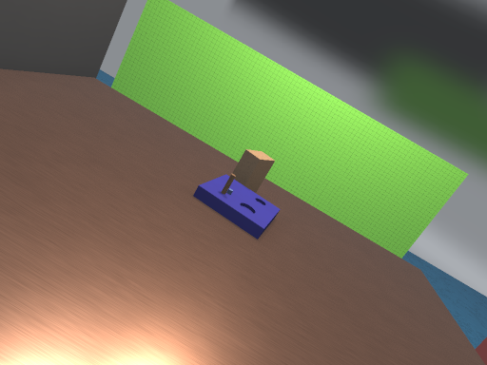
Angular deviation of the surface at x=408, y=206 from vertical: 0 deg
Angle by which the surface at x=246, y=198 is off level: 0 deg
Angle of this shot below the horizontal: 16 deg
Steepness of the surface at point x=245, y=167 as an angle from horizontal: 90 deg
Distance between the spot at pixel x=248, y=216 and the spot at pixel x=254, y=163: 18.3 centimeters
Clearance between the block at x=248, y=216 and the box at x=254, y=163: 0.9 centimeters
